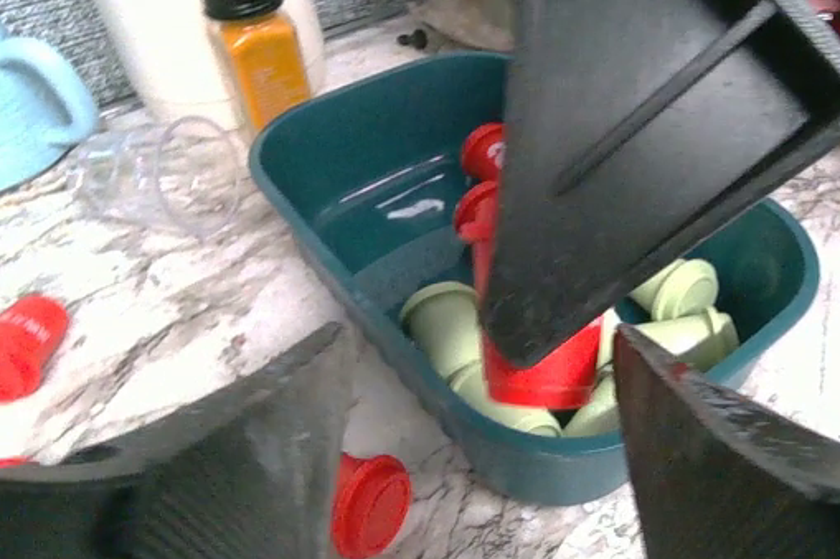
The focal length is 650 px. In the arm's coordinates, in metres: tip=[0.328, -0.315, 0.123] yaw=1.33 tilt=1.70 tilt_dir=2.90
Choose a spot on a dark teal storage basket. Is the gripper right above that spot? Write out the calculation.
Dark teal storage basket: at (358, 165)
Where the gripper would land: (479, 554)
Error right in the image ≈ -0.070 m
Error up in the image ≈ 0.207 m
Image right, in the arm's axes = (cos(yaw), sin(yaw)) = (cos(1.33), sin(1.33)) = (0.238, 0.971)
Image up, in the arm's axes = (-sin(yaw), cos(yaw)) = (-0.971, 0.238)
Move = error right × image right + error up × image up = -0.070 × (0.238, 0.971) + 0.207 × (-0.971, 0.238) = (-0.218, -0.019) m
Target = tip + move = (0.328, -0.315) + (-0.218, -0.019) = (0.110, -0.334) m
Length of the move = √((-0.218)² + (-0.019)²) = 0.219 m
Lined up (within 0.02 m)? 0.219 ≥ 0.02, so no
